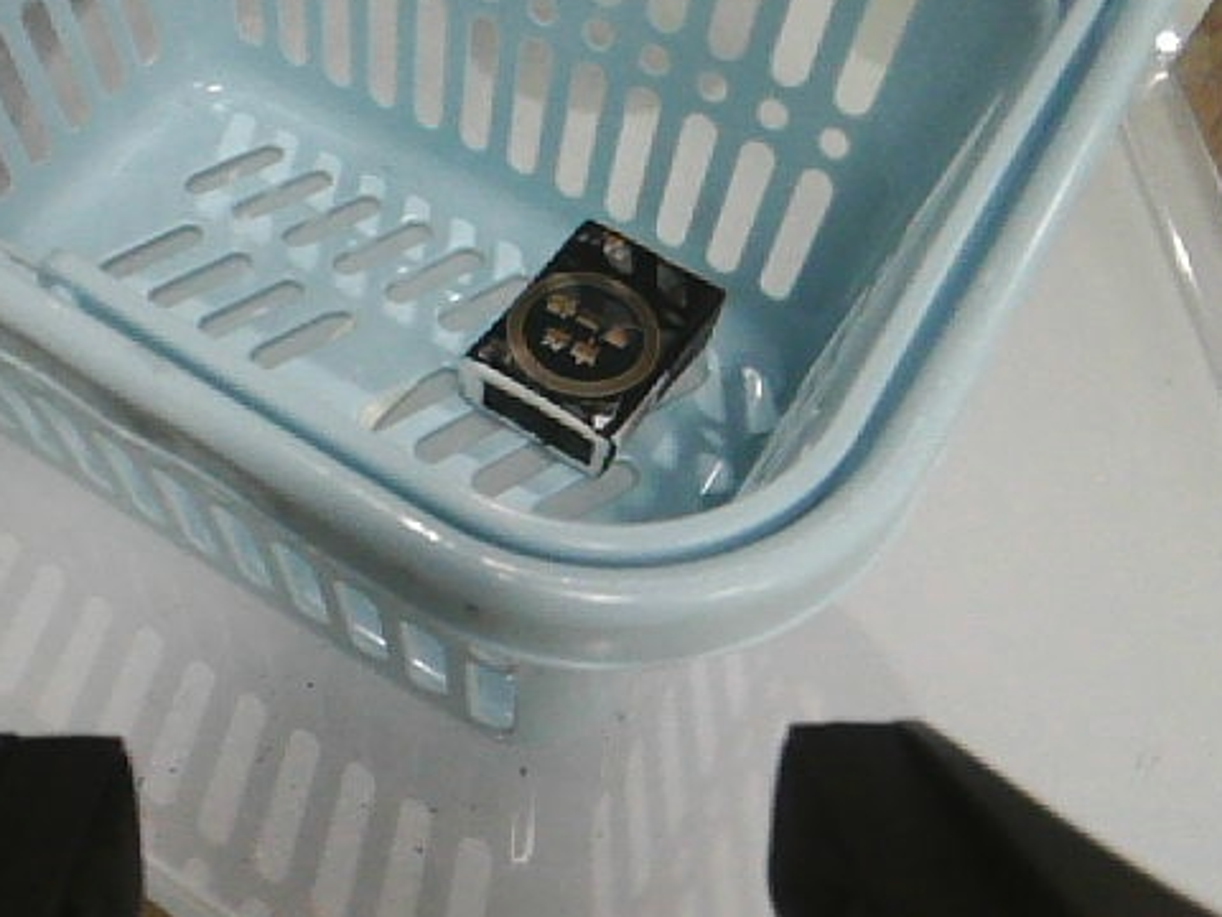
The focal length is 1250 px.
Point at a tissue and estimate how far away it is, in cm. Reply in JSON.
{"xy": [591, 340], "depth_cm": 39.2}
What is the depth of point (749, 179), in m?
0.389
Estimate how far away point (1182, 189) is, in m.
0.458
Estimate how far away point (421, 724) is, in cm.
36.2
